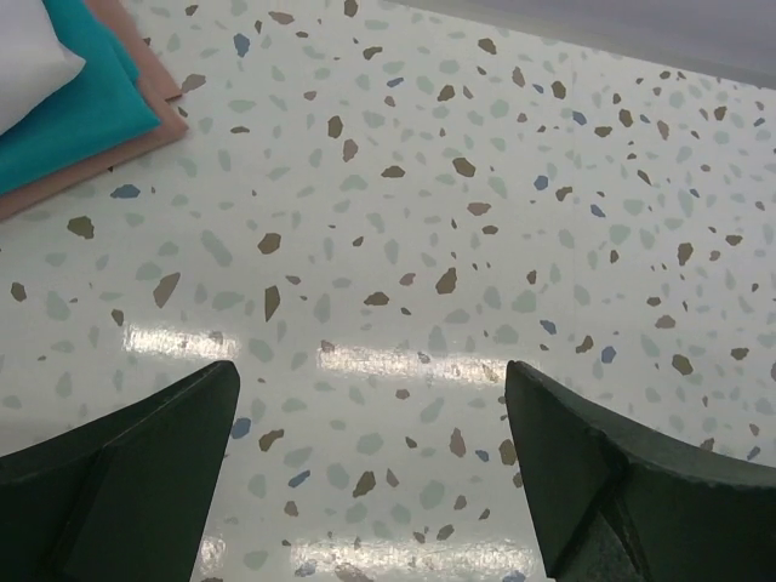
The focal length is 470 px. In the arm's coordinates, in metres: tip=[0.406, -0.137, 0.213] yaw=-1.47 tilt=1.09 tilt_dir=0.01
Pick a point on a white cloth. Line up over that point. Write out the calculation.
White cloth: pixel (36, 66)
Where the gripper would land: (334, 393)
Error right in the picture ≈ -0.174 m
Error up in the picture ≈ 0.173 m
Picture right, in the arm's axes = (cos(yaw), sin(yaw)) = (cos(-1.47), sin(-1.47)) = (0.101, -0.995)
Picture up, in the arm's axes = (-sin(yaw), cos(yaw)) = (0.995, 0.101)
Move = error right · picture right + error up · picture up = -0.174 · (0.101, -0.995) + 0.173 · (0.995, 0.101) = (0.155, 0.191) m
New position = tip + move = (0.406, -0.137) + (0.155, 0.191) = (0.561, 0.054) m
Distance to move = √(0.155² + 0.191²) = 0.246 m
Lined up before the move (within 0.02 m)? 0.246 ≥ 0.02, so no
